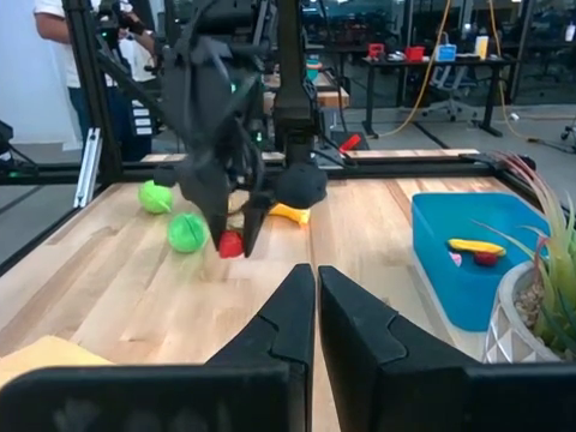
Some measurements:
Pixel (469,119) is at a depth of 4407 mm.
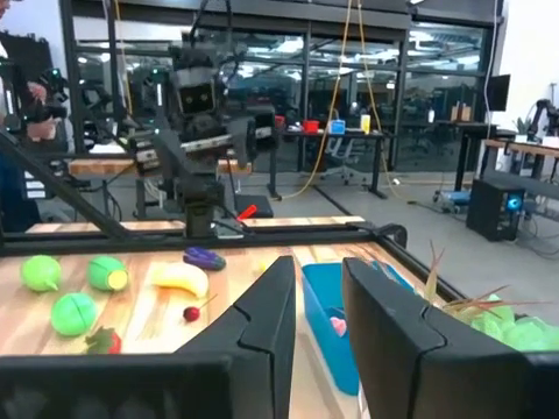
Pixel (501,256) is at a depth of 2844 mm.
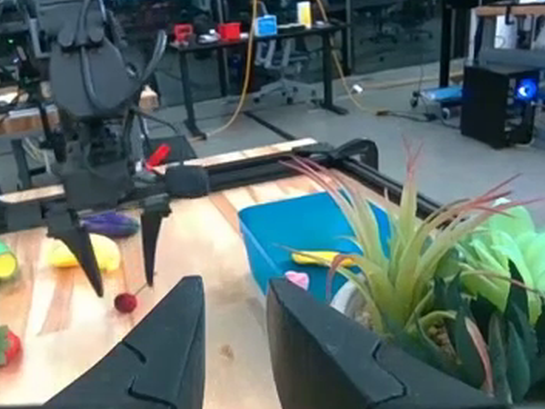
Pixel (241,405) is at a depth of 357 mm.
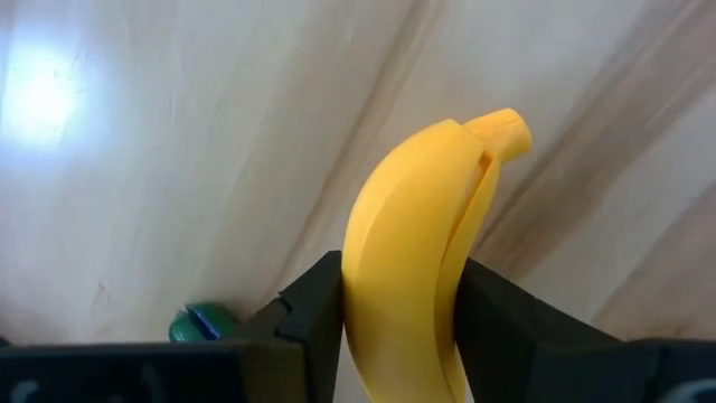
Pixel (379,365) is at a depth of 84 mm.
